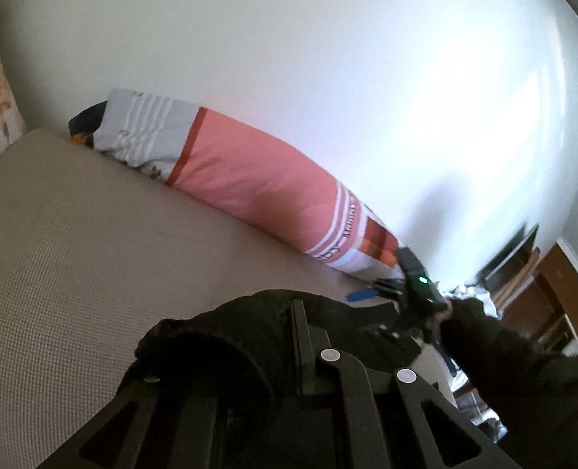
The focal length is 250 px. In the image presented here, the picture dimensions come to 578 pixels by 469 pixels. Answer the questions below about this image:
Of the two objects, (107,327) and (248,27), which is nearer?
(107,327)

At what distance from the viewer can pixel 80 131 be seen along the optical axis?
0.840ft

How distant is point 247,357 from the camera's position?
72mm

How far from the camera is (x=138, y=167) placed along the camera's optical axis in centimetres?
31.0

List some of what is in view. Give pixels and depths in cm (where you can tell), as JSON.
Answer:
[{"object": "white wall", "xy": [317, 67], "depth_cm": 35.7}, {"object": "pants", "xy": [236, 331]}]

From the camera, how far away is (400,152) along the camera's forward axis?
1.680 feet

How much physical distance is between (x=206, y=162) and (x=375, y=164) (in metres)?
0.362

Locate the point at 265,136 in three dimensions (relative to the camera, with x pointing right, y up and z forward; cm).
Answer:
(-3.8, 16.5, 39.6)

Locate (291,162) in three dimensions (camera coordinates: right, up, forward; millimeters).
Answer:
(5, 125, 418)

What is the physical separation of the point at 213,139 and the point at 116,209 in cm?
17.3

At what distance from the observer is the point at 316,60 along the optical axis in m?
0.349

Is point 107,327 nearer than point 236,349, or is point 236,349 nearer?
point 236,349

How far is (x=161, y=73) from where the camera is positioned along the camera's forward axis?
0.294 meters

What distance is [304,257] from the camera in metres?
0.509

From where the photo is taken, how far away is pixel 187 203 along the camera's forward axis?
35.1cm

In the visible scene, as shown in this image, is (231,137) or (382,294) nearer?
(231,137)

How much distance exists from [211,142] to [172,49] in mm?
175

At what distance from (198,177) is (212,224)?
7.6cm
